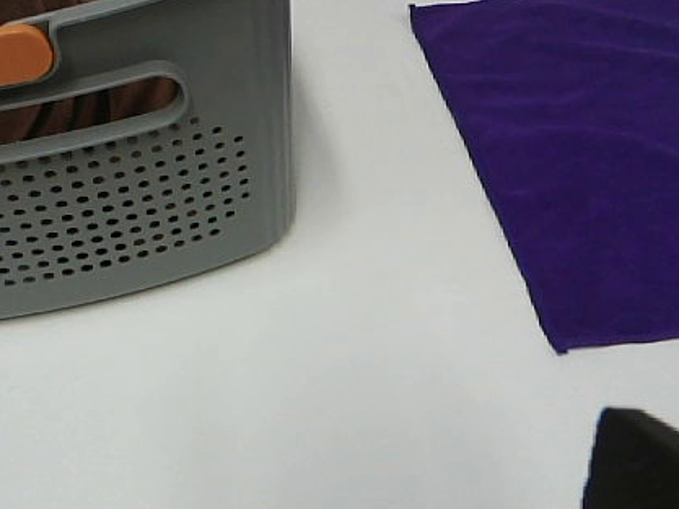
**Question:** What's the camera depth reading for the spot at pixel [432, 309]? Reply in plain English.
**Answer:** Roughly 44.8 centimetres.

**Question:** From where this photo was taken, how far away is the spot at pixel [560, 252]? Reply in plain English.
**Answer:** Approximately 47.2 centimetres.

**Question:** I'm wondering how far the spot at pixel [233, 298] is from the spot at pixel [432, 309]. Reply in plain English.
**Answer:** About 11.2 centimetres apart.

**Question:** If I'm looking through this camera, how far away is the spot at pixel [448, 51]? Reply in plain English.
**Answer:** The depth is 60.4 centimetres.

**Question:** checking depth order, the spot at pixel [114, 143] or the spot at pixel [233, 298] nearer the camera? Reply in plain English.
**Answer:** The nearer one is the spot at pixel [114, 143].

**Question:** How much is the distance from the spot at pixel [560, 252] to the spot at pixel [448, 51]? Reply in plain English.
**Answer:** Approximately 20.4 centimetres.

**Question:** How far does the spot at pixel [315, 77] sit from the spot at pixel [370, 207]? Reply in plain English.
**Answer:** About 13.8 centimetres.

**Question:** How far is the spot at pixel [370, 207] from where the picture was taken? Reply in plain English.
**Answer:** About 50.1 centimetres from the camera.

